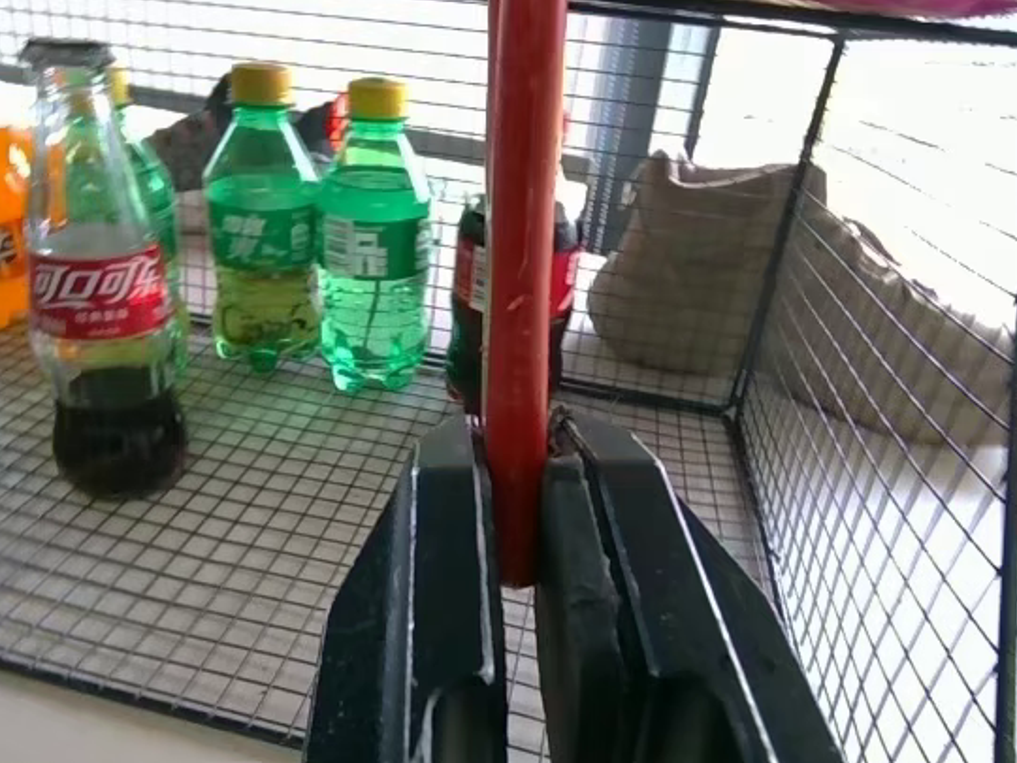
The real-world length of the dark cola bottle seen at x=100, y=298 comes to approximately 0.175 meters.
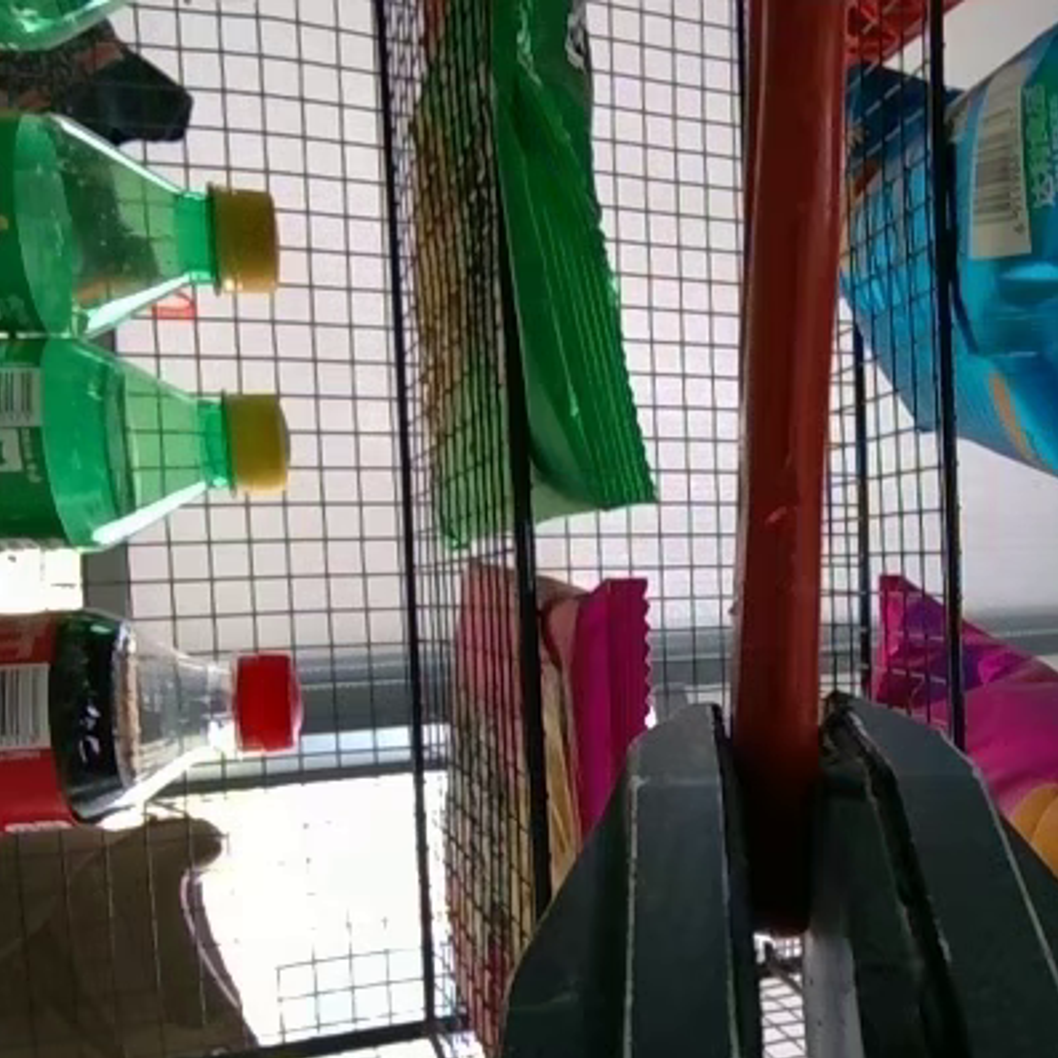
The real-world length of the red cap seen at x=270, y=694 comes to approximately 0.028 meters.
